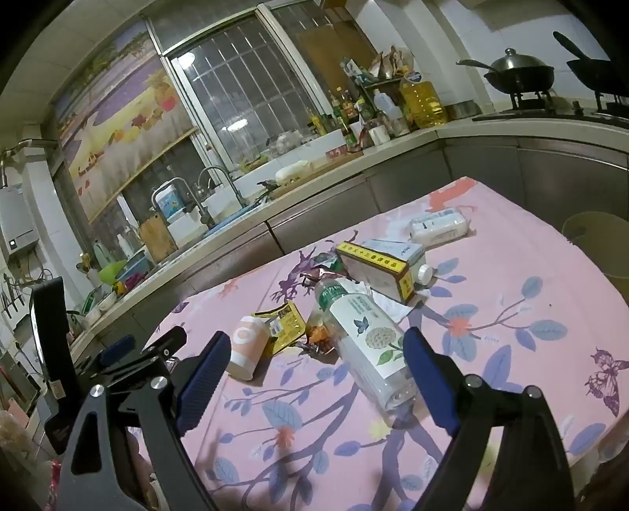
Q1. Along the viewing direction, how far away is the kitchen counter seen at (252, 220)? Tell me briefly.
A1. About 78 centimetres.

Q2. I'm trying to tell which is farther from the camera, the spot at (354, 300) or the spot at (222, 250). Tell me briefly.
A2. The spot at (222, 250) lies farther out.

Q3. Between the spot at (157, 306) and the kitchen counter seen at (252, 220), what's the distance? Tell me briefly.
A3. approx 54 centimetres

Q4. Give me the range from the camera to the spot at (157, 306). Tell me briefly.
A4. Looks like 83 centimetres.

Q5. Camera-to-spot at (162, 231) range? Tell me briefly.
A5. The spot at (162, 231) sits about 117 centimetres away.

